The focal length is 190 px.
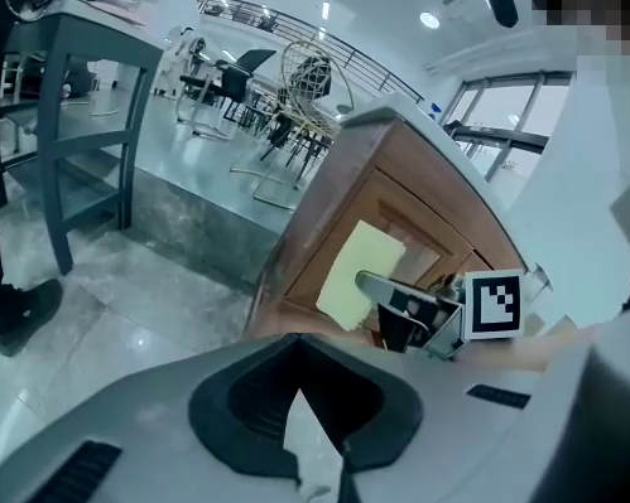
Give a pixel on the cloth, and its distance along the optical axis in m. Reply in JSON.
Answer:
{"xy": [361, 248], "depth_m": 0.258}

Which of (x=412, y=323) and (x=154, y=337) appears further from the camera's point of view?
(x=154, y=337)

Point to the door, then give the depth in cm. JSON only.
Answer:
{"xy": [418, 235], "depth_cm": 31.0}

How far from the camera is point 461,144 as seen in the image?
349.9 cm

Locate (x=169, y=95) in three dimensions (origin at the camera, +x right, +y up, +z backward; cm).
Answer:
(-286.7, 318.4, -251.3)

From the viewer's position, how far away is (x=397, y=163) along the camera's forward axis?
9.49 inches

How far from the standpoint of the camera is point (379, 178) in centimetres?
25.4

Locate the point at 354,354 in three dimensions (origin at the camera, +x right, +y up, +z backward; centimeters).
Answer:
(1.8, -4.6, -8.0)

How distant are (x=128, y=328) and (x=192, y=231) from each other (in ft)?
1.440

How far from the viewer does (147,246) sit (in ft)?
2.115

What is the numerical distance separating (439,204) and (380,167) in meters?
0.121

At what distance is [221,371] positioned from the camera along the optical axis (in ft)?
0.199

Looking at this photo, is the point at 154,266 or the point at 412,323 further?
the point at 154,266

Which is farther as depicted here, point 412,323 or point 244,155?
point 244,155

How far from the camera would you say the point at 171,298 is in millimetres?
573

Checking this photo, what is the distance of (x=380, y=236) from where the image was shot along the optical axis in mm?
248

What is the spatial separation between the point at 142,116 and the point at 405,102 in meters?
0.797

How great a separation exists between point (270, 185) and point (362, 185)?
0.986m

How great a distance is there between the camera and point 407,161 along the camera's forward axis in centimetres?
24.0
